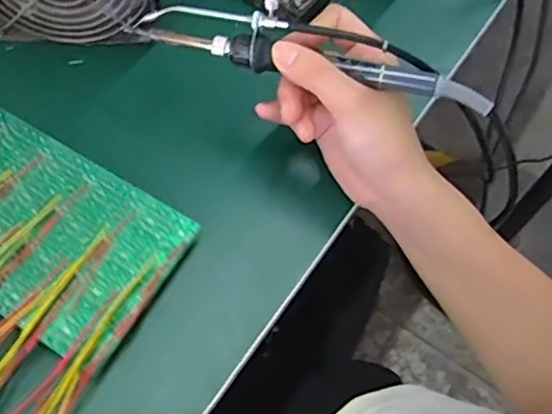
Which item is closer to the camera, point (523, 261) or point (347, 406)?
point (523, 261)

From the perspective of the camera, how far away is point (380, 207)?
38.3cm

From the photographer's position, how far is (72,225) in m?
0.356

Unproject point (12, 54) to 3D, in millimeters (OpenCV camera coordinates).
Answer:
(-183, -106, 422)

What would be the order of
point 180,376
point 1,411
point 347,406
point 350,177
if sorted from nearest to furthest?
point 1,411 < point 180,376 < point 350,177 < point 347,406

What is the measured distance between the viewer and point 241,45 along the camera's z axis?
361mm

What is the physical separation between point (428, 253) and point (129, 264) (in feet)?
0.590

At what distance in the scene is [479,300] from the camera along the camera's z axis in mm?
399

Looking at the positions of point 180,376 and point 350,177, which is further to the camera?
point 350,177

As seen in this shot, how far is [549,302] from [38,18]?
37.9cm

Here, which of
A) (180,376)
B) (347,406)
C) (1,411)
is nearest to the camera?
(1,411)

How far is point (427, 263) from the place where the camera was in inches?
15.67

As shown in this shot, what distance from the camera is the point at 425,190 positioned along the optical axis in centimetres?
36.8

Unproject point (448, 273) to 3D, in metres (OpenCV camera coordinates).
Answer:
(0.105, 0.041, 0.394)

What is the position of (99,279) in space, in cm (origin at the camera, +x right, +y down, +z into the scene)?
(-9.8, 4.0, 34.3)

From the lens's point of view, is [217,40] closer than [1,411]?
No

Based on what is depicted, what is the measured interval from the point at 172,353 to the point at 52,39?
236 mm

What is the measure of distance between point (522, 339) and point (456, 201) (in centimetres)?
10.1

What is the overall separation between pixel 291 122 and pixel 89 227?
13.2cm

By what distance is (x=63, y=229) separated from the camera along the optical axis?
1.160 feet

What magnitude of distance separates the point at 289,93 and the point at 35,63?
19.0 centimetres

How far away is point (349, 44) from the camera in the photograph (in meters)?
0.356

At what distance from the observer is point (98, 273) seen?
0.344 m
